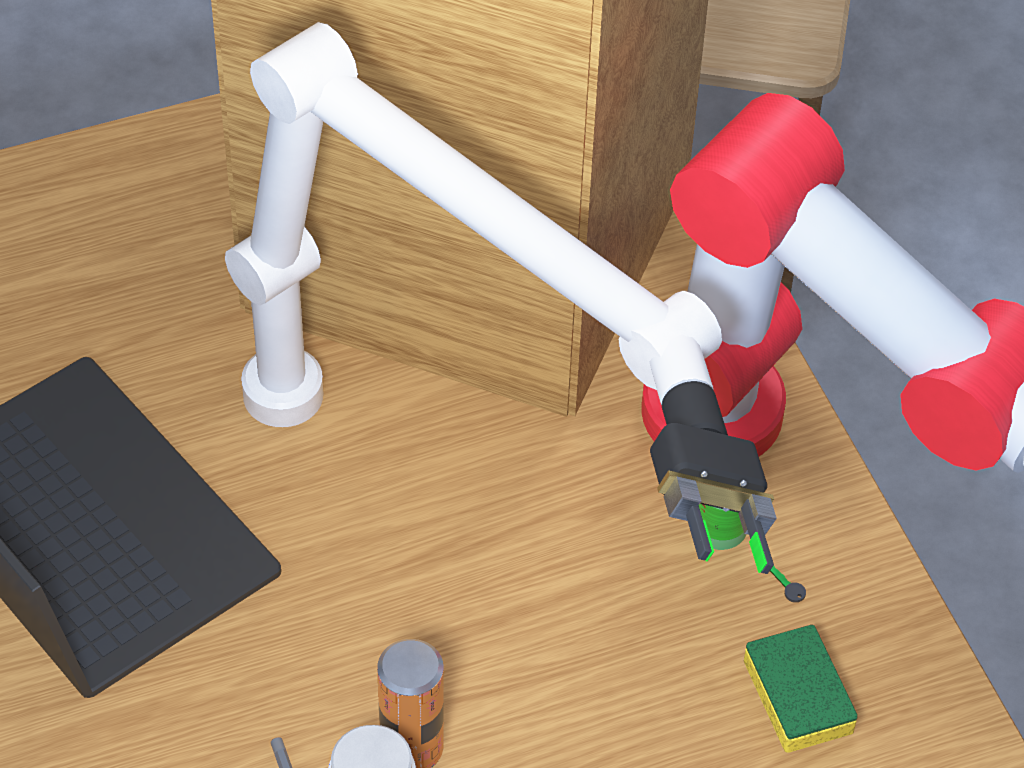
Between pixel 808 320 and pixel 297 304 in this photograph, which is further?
pixel 808 320

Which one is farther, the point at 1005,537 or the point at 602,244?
the point at 1005,537

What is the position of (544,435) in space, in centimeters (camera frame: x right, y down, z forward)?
(3.0, 4.7, 242.1)

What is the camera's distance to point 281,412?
7.867 feet

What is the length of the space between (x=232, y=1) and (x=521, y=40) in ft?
0.853

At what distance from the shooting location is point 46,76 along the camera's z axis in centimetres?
375.6

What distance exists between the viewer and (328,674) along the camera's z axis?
2259 mm

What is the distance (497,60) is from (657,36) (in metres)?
0.206

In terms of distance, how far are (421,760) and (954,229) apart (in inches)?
65.72

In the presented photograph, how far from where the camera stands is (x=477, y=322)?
2.378 m

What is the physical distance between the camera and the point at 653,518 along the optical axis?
2366mm

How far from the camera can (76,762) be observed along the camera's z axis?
2202mm

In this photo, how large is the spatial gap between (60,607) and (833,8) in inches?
54.41

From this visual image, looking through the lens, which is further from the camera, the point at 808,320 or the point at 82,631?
the point at 808,320

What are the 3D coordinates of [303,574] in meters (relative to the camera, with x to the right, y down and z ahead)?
(-0.183, 0.168, 2.322)

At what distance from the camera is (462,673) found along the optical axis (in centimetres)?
226.3

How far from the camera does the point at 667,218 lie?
2575 mm
